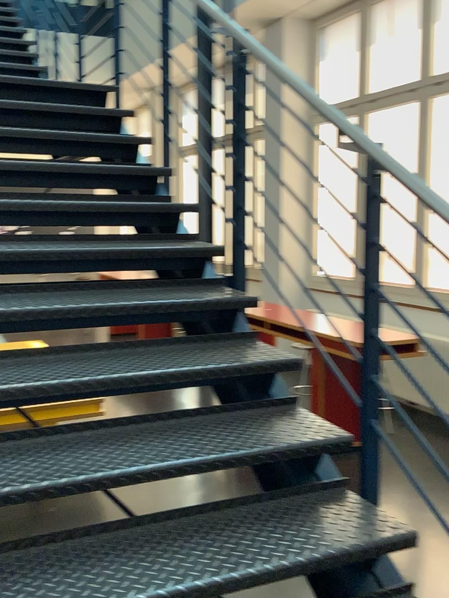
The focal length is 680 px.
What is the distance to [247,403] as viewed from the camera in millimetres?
2256

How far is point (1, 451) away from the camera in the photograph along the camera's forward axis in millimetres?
1740

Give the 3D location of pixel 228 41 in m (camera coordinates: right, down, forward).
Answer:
(0.02, -1.11, 2.93)

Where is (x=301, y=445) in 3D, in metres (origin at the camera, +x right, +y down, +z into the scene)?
(0.22, 0.42, 1.99)

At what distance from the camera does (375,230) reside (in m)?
1.98

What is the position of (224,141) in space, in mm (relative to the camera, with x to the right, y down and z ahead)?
(3, -688, 2953)

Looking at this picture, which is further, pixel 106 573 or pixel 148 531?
pixel 148 531

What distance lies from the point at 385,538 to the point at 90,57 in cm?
353

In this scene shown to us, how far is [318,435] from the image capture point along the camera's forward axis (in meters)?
2.06

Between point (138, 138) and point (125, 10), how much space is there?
0.88 meters

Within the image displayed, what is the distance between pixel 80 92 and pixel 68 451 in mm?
2829

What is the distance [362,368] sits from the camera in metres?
2.04

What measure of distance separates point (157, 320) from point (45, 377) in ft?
1.57

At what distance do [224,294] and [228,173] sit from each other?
0.70 m

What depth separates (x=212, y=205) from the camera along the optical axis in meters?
2.98

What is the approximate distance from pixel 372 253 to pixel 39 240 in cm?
128

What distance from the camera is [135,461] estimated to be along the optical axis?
69.6 inches

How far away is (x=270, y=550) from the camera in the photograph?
5.50ft

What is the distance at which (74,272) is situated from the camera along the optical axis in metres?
2.45
